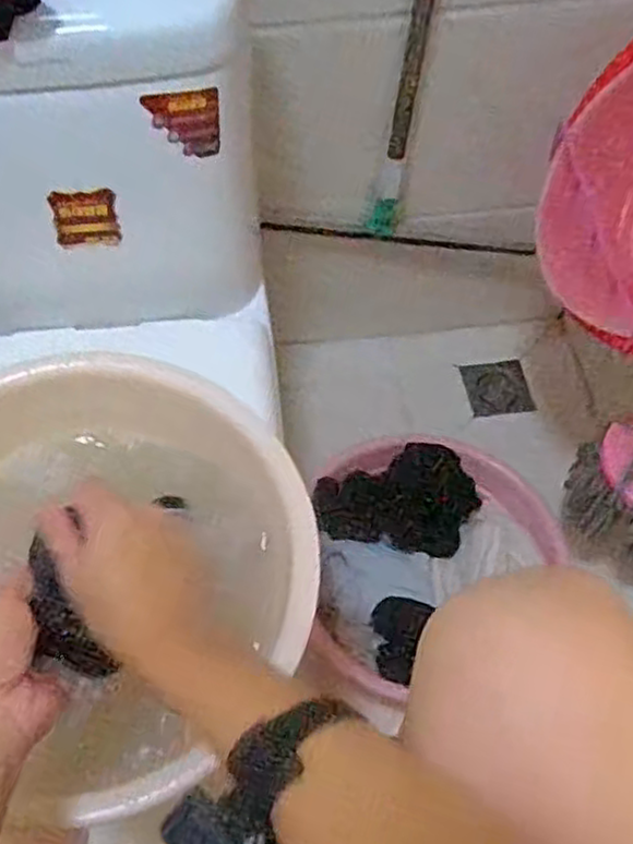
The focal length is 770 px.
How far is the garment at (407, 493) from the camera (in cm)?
107.8
